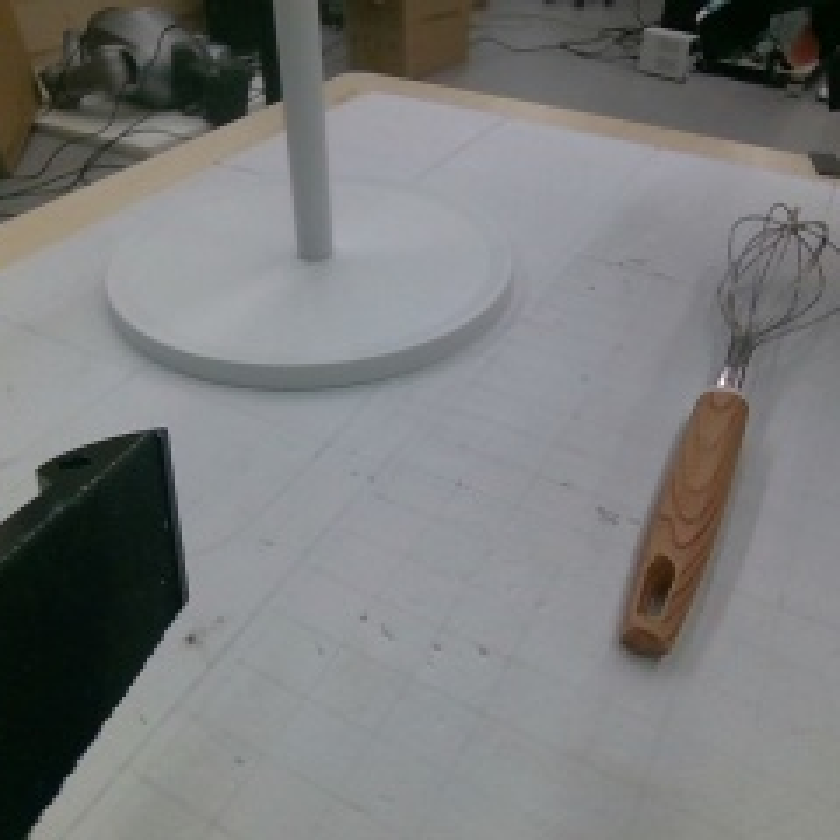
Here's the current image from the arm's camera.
To drag a selection box from the center of the whisk to the center of the wooden handle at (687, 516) in top-origin pixel coordinates, would the y displacement be negative or positive?
a. positive
b. negative
a
Which direction, left or right, would a camera pan that heads away from the whisk?
a. right
b. left
b
Sorting items by how far they are from the camera, farthest first, does the whisk come after the wooden handle?
a. no
b. yes
a
In top-left-origin pixel coordinates, would checking whether the y of the whisk exceeds the y of the wooden handle return true?
a. yes
b. no
b
To look directly at the whisk, should a person facing the camera head-on turn left or right?
a. right
b. left
b
